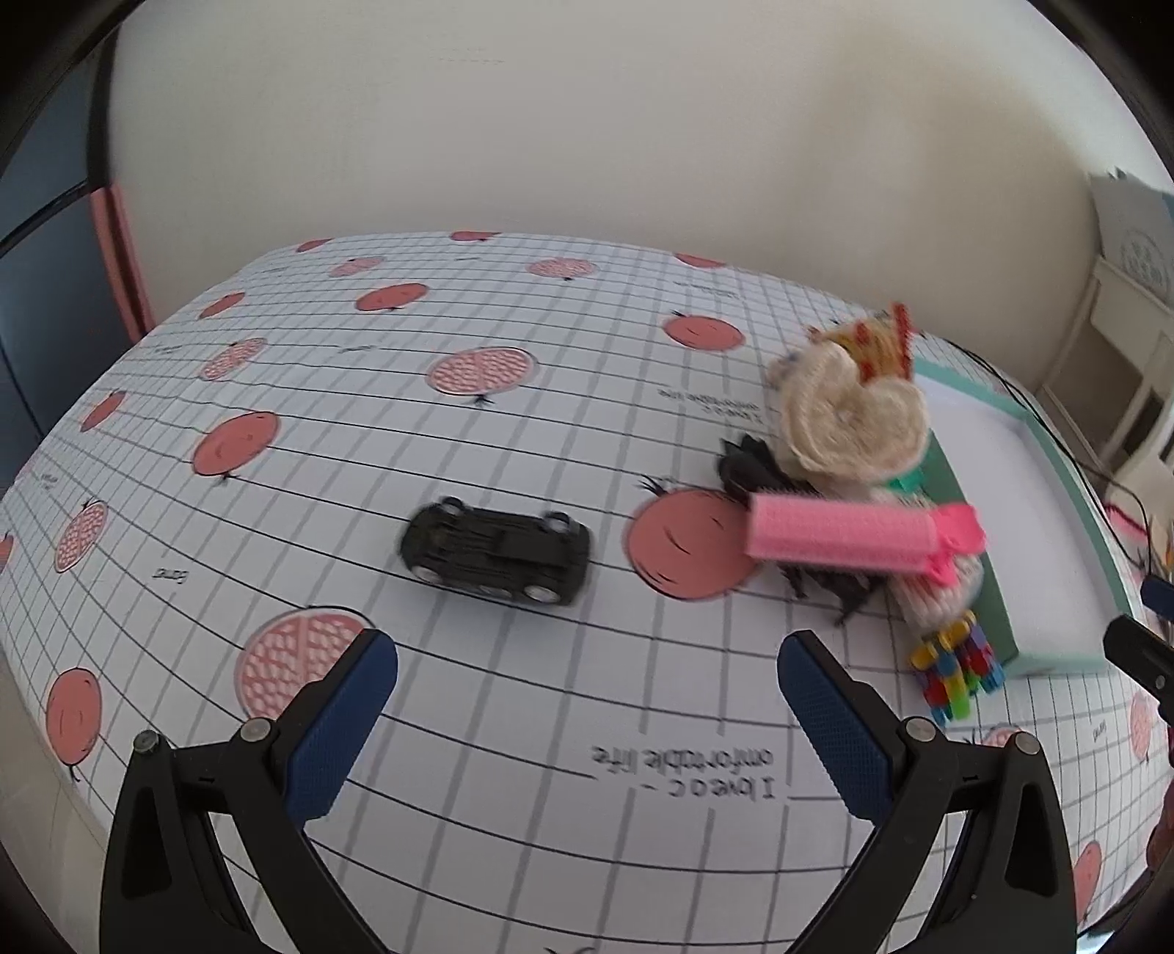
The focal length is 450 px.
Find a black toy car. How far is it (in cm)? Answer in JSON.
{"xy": [499, 555], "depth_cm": 15.6}
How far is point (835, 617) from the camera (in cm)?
16.1
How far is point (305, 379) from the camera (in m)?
0.26
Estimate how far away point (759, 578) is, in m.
0.17
